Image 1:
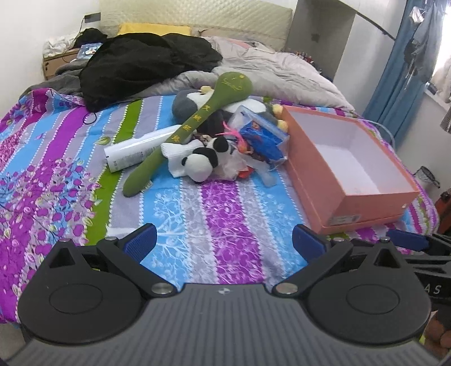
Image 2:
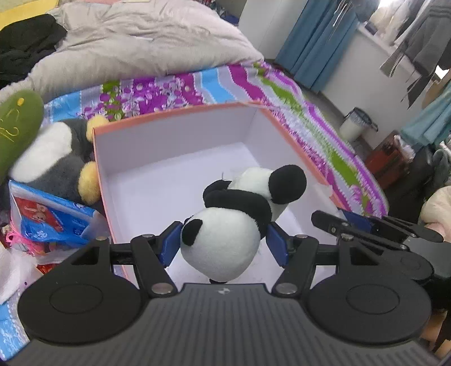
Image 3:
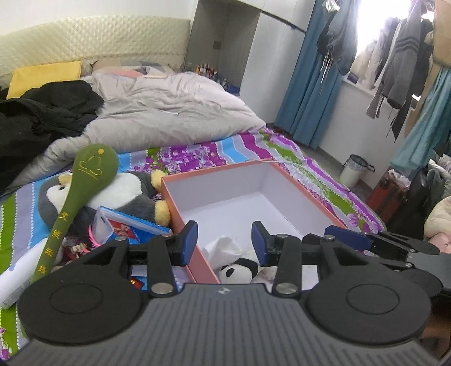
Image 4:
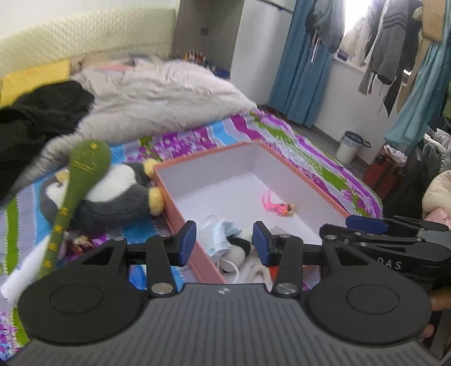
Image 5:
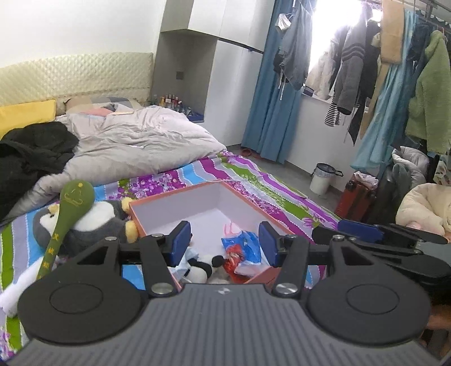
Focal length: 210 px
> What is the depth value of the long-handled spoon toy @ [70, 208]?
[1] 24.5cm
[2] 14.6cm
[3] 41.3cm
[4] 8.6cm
[3]
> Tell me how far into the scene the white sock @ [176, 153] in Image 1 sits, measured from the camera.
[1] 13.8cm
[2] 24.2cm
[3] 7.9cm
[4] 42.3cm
[4]
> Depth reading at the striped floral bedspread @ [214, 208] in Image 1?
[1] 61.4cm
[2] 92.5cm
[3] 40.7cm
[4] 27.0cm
[3]
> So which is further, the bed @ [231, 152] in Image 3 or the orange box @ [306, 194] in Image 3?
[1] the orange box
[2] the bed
[2]
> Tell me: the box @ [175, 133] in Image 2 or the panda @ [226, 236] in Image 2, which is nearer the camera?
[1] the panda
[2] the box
[1]
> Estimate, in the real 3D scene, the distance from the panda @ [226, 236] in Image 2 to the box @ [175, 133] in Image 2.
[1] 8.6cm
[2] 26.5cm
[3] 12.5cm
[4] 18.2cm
[2]
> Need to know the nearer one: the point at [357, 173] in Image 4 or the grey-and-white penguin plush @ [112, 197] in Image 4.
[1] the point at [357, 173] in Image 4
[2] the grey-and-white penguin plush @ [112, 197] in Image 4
[2]
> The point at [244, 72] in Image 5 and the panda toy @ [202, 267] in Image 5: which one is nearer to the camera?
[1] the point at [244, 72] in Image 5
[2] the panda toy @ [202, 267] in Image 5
[2]
